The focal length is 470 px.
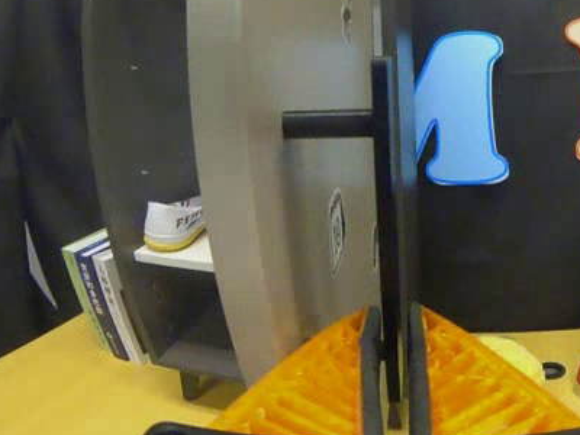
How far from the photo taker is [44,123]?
3.628ft

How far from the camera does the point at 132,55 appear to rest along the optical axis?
614 millimetres

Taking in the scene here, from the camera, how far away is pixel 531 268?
0.820 metres

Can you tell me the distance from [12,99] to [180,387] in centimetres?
93.0

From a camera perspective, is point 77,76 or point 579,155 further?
point 77,76

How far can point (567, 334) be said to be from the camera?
79.8cm

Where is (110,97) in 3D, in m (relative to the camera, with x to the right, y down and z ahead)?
(-0.246, -0.167, 0.588)

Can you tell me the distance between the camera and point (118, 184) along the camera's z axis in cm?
61.3

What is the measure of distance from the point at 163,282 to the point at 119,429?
292 millimetres

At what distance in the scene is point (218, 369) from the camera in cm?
63.7

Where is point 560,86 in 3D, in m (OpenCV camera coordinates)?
(0.471, -0.253, 0.705)

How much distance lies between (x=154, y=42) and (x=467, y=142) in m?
0.559

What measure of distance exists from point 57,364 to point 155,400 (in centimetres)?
24.3

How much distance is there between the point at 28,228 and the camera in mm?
1207

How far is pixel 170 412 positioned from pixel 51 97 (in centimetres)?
88.0

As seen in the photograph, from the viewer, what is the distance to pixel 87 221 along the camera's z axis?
111.3 cm

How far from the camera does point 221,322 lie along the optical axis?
0.750 meters

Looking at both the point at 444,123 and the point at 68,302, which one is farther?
the point at 68,302

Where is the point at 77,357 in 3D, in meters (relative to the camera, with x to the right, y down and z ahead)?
(-0.426, 0.330, 0.835)

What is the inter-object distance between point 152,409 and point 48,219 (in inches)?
27.51

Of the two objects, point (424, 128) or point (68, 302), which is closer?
point (424, 128)
